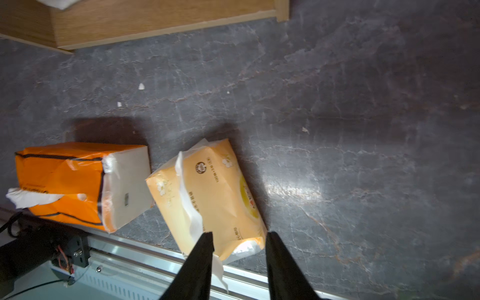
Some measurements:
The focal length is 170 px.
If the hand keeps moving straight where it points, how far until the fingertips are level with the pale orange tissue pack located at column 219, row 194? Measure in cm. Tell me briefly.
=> 6.6 centimetres forward.
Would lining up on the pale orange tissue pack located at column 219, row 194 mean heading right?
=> No.
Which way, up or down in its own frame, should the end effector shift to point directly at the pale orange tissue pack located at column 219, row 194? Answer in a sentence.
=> Move down.
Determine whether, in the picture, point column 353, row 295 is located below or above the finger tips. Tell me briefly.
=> In the picture, point column 353, row 295 is below the finger tips.
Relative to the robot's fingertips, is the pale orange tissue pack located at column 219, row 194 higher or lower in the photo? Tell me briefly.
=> In the photo, the pale orange tissue pack located at column 219, row 194 appears higher than the robot's fingertips.
